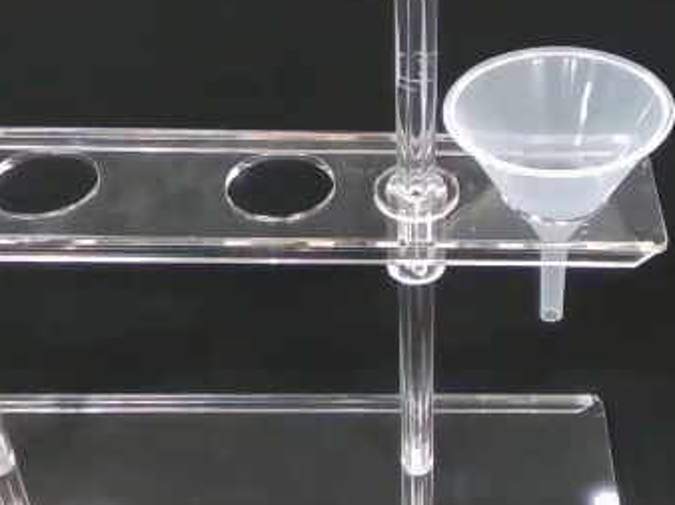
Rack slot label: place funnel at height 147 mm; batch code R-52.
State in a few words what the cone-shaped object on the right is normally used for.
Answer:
Pouring liquids into narrow openings
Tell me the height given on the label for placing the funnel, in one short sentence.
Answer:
The label gives a height of 147 mm.
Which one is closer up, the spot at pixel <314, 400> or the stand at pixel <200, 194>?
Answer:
The stand at pixel <200, 194>.
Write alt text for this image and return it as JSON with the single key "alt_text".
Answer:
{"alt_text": "Translucent funnel resting in a clear plastic rack with empty round holes, on a black background"}
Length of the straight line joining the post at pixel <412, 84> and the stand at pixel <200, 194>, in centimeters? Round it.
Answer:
10 cm.
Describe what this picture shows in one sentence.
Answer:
A translucent white funnel sits in a clear plastic rack with round holes and a clear upright post, against a black background.
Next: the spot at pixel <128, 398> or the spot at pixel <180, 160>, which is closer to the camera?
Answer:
The spot at pixel <180, 160>.
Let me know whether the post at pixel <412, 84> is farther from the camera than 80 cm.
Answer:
No.
